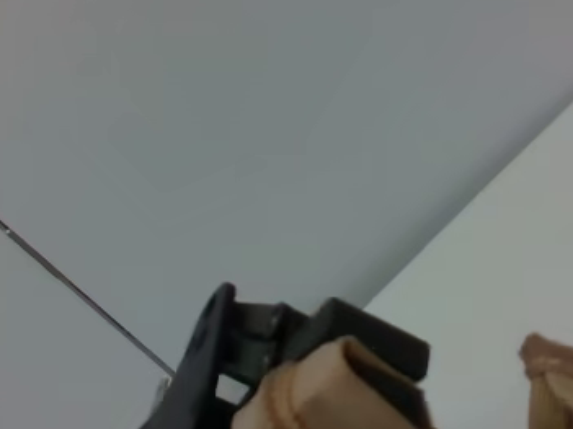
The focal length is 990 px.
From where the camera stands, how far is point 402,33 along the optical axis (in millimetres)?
692

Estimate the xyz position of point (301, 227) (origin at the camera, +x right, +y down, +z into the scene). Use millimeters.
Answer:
(11, 9, 716)

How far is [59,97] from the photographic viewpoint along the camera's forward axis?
2.110 feet

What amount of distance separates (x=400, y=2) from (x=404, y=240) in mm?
175

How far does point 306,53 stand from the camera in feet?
2.226

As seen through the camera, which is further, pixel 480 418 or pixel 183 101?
pixel 183 101

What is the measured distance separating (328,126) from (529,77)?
15.4 centimetres

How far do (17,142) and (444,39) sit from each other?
0.991 feet

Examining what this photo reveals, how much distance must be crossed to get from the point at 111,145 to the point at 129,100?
0.033 metres

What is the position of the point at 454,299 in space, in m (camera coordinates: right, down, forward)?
(0.108, 0.055, 0.638)

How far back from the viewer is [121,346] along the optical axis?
0.705 m

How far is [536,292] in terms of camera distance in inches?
23.16

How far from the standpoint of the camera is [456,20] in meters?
0.698

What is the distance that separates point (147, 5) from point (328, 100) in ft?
0.463

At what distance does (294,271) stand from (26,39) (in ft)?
0.815

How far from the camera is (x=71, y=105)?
64.7 cm

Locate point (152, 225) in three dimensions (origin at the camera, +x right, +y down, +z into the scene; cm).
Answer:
(-9.3, 0.8, 68.6)

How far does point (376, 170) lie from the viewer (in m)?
0.717

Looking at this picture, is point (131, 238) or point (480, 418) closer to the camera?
point (480, 418)

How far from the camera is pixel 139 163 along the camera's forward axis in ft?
2.201
